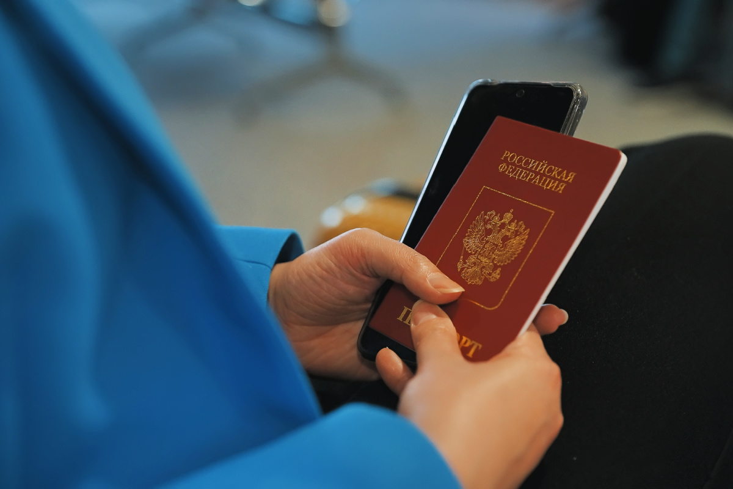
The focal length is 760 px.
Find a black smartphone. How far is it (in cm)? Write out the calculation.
Pixel: (458, 154)
Opposite edges: (357, 344), (532, 82)
Apparent size = √((532 − 357)² + (344 − 82)²) = 315 px
Actual size ≈ 16.8 cm
Depth = focal length × actual size / apparent size = 760 × 16.8 / 315 = 40.5 cm
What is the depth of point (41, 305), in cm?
24.4
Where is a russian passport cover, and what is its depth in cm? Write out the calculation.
Pixel: (509, 231)
Opposite edges: (412, 348), (576, 139)
Apparent size = √((576 − 412)² + (348 − 139)²) = 266 px
Actual size ≈ 12.3 cm
Depth = focal length × actual size / apparent size = 760 × 12.3 / 266 = 35.1 cm
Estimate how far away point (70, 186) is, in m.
0.25
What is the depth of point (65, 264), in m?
0.24
